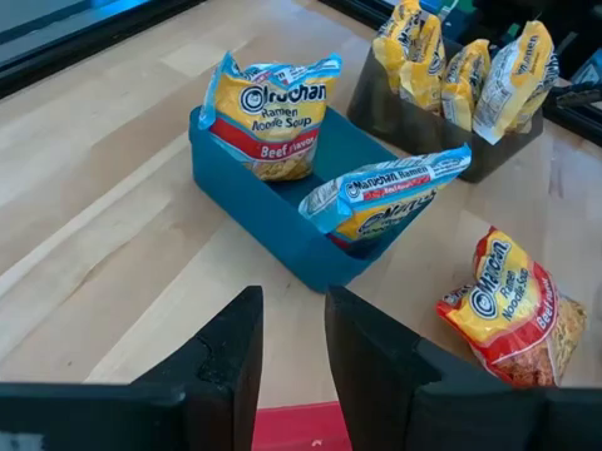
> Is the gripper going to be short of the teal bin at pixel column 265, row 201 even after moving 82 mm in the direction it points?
Yes.
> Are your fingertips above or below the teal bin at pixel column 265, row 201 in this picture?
Below.
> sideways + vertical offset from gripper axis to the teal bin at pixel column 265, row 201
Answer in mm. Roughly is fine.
Left by 3 mm, down by 28 mm.
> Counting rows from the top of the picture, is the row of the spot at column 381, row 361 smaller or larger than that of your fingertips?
Larger.
